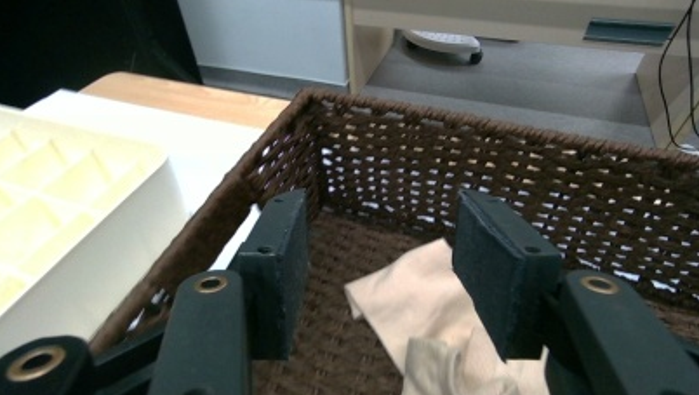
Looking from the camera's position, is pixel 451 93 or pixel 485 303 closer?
pixel 485 303

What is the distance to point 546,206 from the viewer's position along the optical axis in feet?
0.868

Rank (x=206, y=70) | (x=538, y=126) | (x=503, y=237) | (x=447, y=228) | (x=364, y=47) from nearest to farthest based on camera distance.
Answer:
(x=503, y=237) → (x=447, y=228) → (x=538, y=126) → (x=364, y=47) → (x=206, y=70)

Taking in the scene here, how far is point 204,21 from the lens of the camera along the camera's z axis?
1572 millimetres

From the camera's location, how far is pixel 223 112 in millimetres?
518

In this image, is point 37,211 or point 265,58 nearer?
point 37,211

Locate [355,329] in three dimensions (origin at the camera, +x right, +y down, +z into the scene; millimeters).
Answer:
(4, 93, 265)

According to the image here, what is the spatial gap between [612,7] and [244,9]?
1260 mm

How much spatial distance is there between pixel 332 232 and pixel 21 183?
30.0 centimetres

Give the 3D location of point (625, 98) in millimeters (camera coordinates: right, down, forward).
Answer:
(1114, -400, 1507)

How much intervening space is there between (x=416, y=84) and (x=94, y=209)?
5.028 feet

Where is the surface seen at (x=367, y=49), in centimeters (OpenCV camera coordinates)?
(7.9, -63.5, 161.5)

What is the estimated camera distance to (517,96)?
61.14 inches

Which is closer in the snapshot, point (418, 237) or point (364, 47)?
point (418, 237)

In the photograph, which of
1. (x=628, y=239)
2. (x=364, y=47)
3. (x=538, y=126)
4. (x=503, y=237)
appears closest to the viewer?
(x=503, y=237)

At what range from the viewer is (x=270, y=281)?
73mm

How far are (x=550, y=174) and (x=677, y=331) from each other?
13.6 centimetres

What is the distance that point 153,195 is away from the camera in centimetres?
29.5

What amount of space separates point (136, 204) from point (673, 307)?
1.291 feet

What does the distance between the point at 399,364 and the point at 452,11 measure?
1285mm

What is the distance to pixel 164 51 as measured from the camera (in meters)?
1.480

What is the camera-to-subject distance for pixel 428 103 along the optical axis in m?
1.551

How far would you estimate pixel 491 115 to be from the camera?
147.0 centimetres
